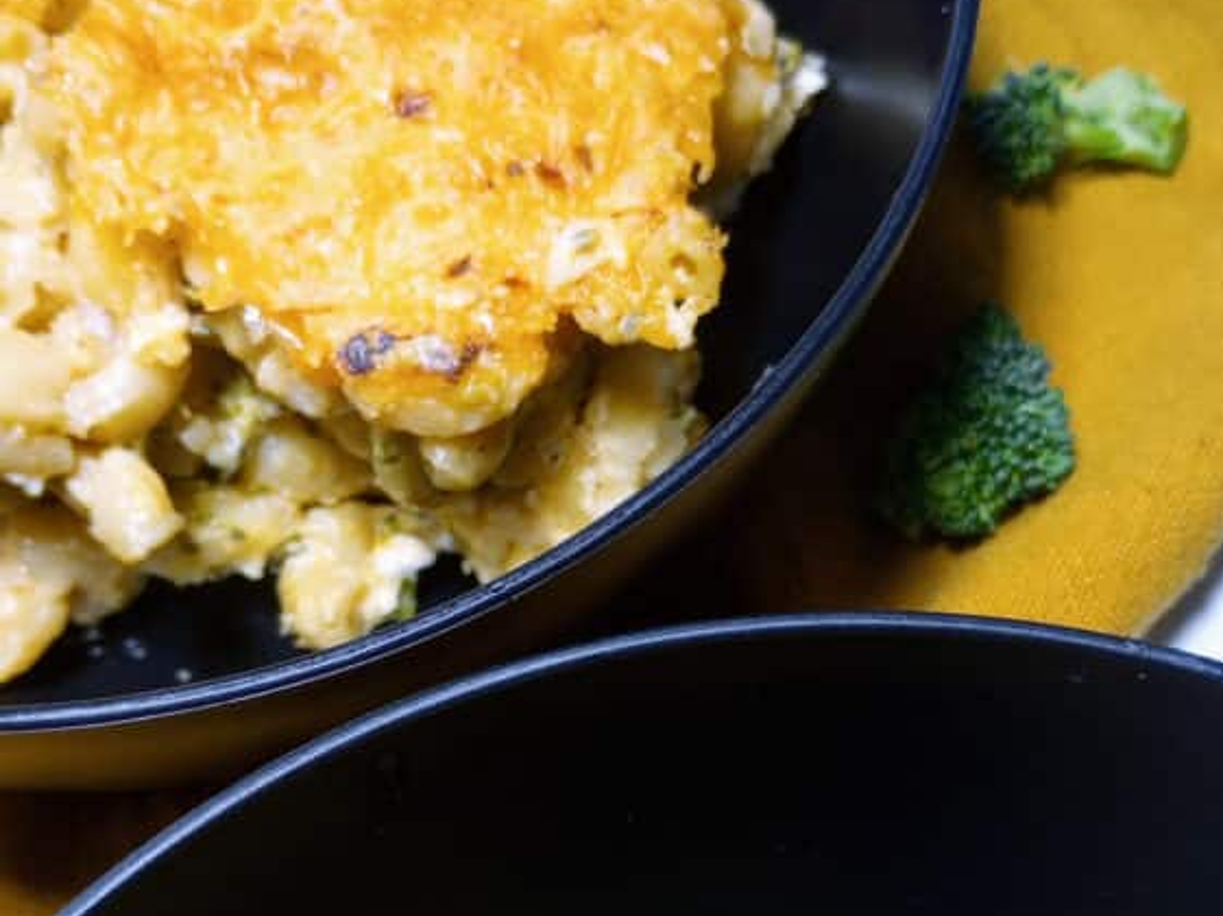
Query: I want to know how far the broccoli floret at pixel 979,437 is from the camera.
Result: about 40.9 cm
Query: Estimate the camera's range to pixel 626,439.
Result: about 39.0 cm
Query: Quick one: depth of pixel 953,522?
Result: about 40.9 cm
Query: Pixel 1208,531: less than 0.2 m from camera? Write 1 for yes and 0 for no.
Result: 0
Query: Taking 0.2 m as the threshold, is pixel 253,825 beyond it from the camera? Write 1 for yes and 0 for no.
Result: 1
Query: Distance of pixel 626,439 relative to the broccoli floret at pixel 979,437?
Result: about 4.6 cm
